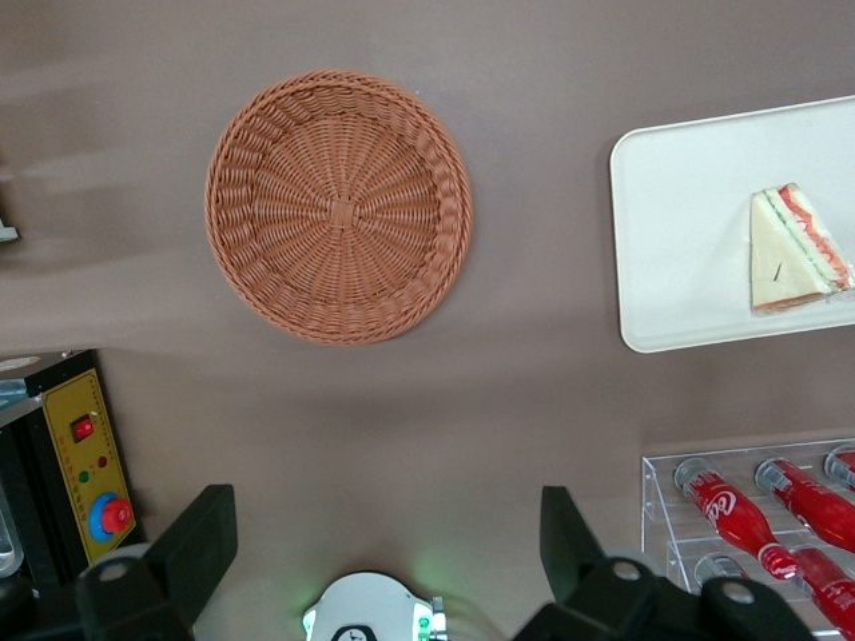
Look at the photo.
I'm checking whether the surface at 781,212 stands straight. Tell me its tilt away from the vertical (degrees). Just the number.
39

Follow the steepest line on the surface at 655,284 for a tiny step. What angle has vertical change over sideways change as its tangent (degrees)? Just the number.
0

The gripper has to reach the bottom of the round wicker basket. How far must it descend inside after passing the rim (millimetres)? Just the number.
43

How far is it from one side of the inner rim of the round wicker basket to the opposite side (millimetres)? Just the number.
276

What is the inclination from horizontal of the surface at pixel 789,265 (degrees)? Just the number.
83

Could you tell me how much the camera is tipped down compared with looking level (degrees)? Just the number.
77

